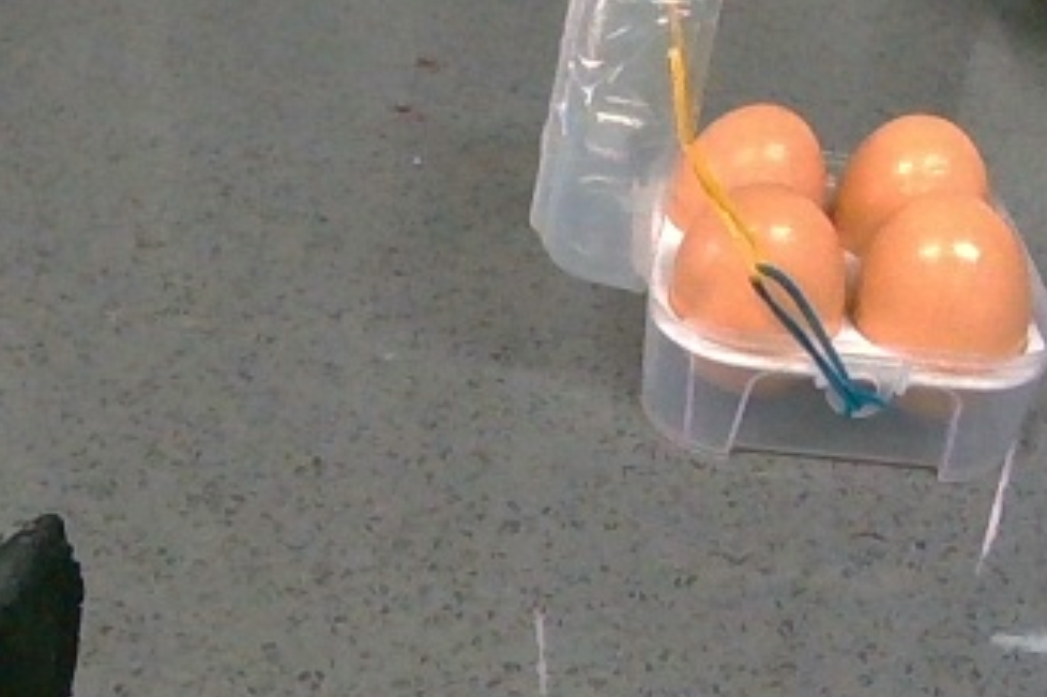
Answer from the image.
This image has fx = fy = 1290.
**How far should the jaws open to grab the egg at x=949, y=268?**
approx. 3.9 centimetres

**Tell me the distance from the viewpoint to the egg at x=949, y=268.**
approx. 29.7 centimetres

